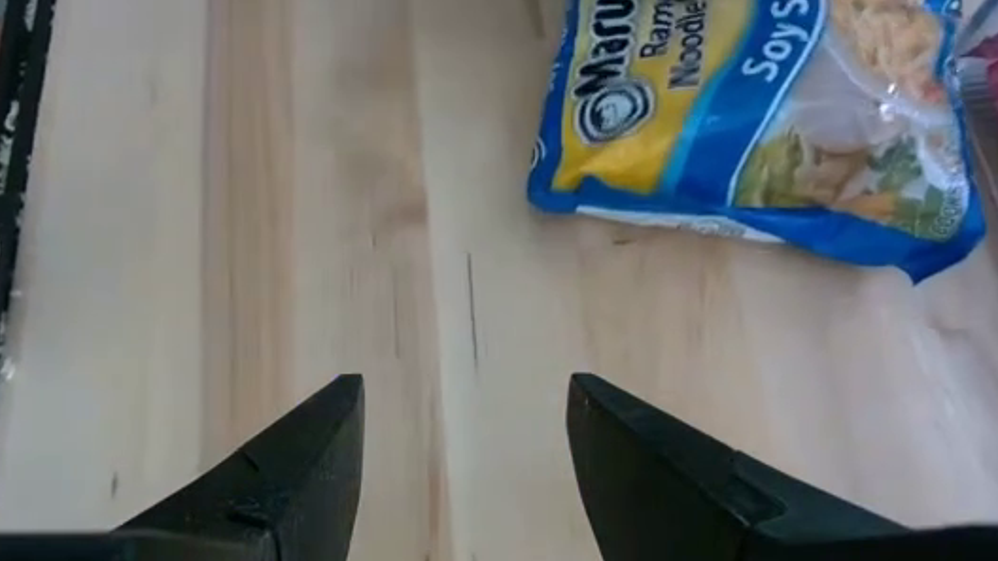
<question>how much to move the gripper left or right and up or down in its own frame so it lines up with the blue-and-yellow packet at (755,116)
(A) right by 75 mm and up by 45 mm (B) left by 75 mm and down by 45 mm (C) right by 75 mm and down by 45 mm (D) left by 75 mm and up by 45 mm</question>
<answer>A</answer>
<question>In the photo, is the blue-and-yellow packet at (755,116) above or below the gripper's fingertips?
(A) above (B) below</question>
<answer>A</answer>
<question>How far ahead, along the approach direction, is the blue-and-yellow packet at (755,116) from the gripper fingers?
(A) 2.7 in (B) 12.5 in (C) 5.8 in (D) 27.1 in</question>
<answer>A</answer>
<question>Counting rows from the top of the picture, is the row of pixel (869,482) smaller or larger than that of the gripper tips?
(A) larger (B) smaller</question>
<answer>A</answer>
